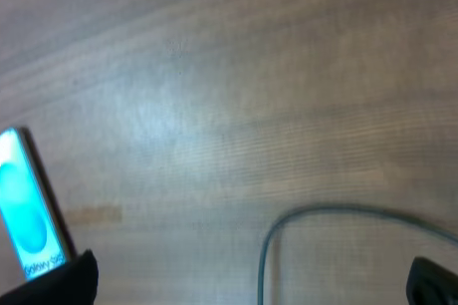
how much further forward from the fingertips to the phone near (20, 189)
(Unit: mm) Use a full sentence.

The approach-axis offset between the TCP and the phone near (20, 189) is 195 mm.

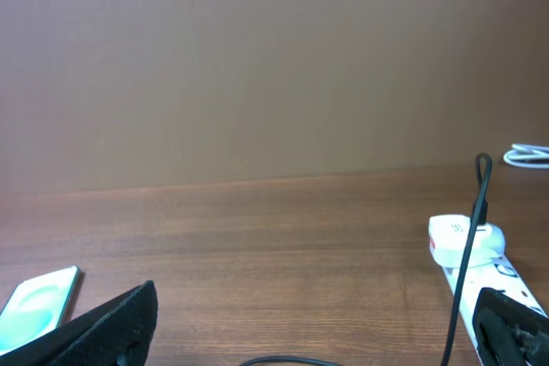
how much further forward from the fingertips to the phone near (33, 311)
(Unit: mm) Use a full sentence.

The approach-axis offset between the TCP and the phone near (33, 311) is 198 mm.

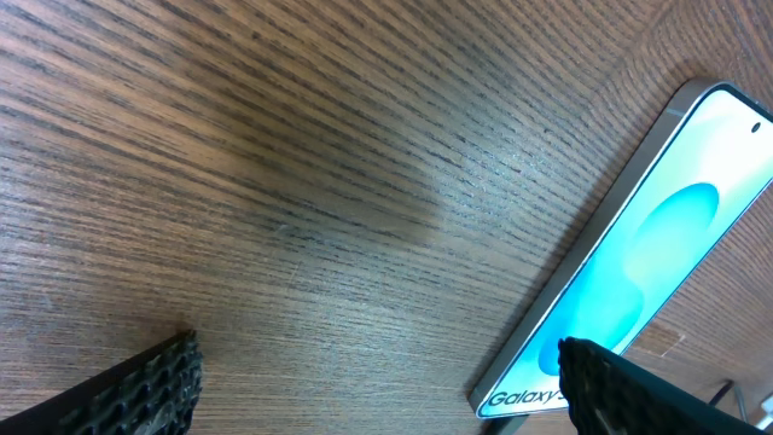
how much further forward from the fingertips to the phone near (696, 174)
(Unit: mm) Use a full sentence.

The approach-axis offset between the TCP and the phone near (696, 174) is 50 mm.

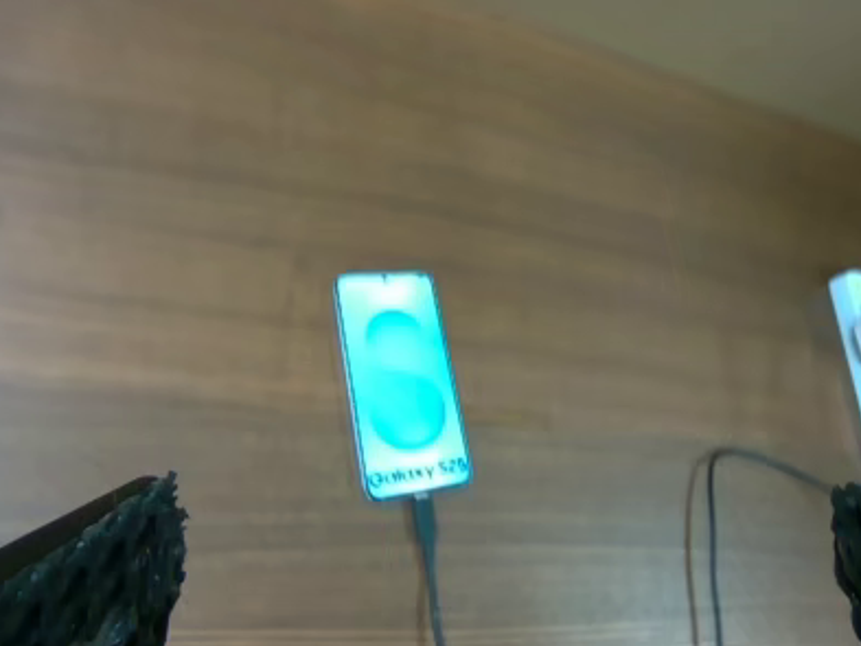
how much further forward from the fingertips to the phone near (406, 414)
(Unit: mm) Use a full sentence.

The approach-axis offset between the TCP and the phone near (406, 414) is 288 mm.

